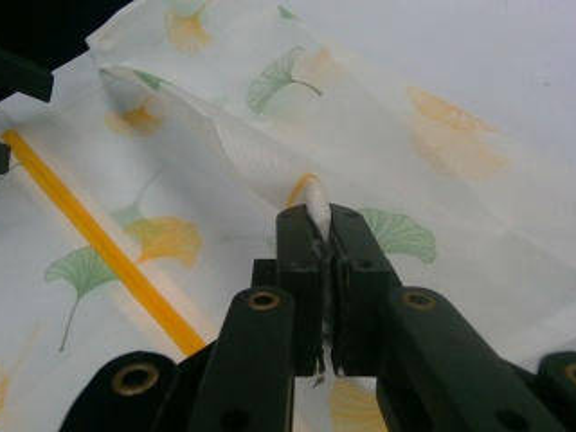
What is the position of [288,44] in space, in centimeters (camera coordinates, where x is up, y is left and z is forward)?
(14.2, -0.1, 32.3)

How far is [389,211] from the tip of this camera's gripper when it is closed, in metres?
0.111

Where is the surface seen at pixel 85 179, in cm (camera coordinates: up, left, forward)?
(2.5, 13.9, 26.6)

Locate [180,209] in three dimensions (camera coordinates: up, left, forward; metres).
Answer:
(0.004, 0.065, 0.238)

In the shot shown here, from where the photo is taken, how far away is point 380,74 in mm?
283

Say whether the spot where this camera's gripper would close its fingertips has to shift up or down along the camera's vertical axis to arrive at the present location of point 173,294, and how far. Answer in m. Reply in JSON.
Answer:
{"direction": "down", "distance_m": 0.035}

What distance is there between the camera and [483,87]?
0.260 metres

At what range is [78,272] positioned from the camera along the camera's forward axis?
0.222 meters

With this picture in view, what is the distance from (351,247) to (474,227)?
0.137m

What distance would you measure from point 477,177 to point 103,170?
239 millimetres

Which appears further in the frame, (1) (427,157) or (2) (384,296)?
(1) (427,157)

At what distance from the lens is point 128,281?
0.214 metres

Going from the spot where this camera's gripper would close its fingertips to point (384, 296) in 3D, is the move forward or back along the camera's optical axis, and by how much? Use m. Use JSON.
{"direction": "back", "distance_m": 0.033}

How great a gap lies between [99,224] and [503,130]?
25.2cm

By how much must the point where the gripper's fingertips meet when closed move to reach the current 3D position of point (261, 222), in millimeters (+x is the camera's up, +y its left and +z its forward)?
(3, 22, 111)

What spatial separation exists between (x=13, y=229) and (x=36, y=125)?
103 millimetres

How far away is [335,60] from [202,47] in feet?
0.394

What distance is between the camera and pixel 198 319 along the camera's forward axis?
19.5 cm

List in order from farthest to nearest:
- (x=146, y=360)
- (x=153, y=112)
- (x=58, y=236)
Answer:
(x=153, y=112), (x=58, y=236), (x=146, y=360)

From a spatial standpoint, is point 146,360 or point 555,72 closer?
point 146,360

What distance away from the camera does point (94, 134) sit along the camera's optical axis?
0.958 feet

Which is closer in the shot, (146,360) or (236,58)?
(146,360)

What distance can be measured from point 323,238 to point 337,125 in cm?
17.2

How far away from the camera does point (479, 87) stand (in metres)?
0.260

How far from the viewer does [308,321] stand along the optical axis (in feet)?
0.268

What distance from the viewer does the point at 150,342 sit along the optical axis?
192 mm

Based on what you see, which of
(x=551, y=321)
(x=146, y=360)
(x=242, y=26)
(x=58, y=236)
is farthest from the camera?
(x=242, y=26)
